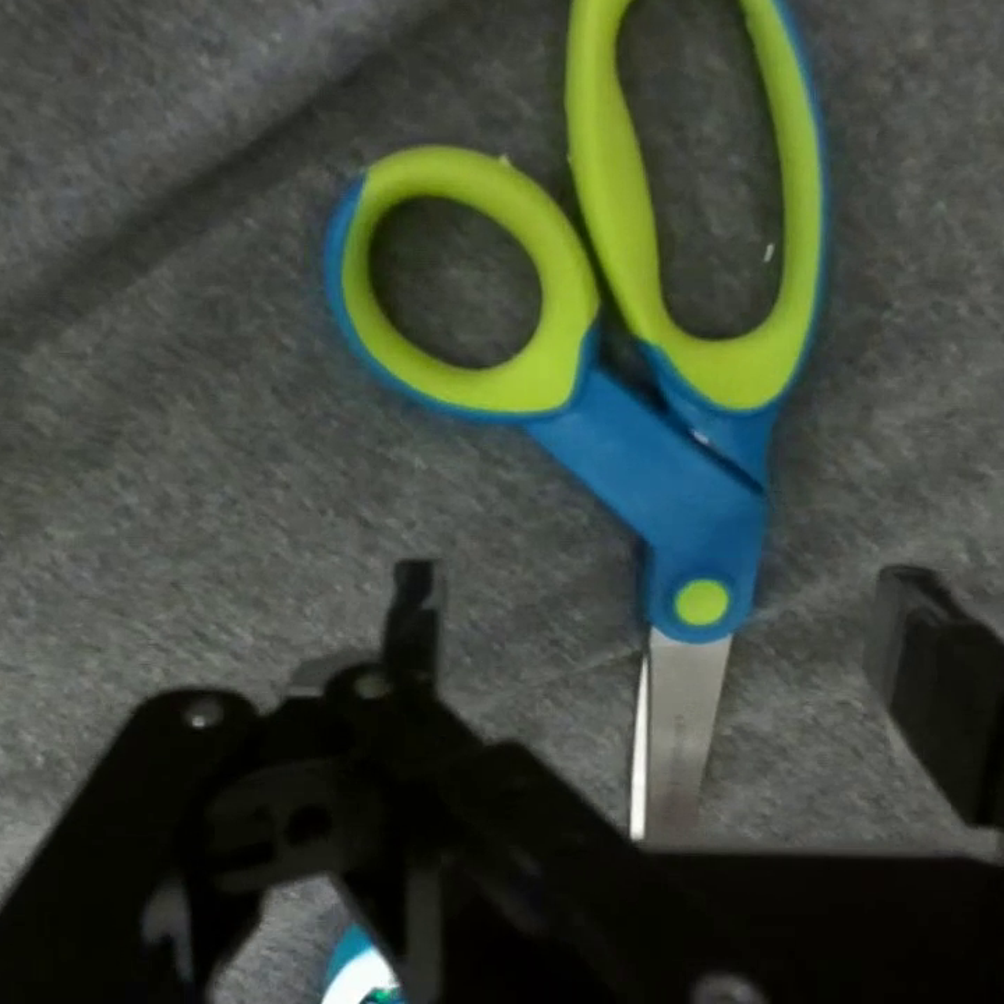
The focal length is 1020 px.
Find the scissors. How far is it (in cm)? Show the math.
Pixel: (665, 451)
Edges: (346, 338), (771, 434)
Apparent size = sqrt((771 - 346)^2 + (434 - 338)^2) = 436 px
Physical size ≈ 7.4 cm
Distance from the camera = focal length * physical size / apparent size = 1020 * 7.4 / 436 = 17.3 cm
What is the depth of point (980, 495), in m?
0.197
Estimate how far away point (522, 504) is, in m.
0.194
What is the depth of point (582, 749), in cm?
21.9
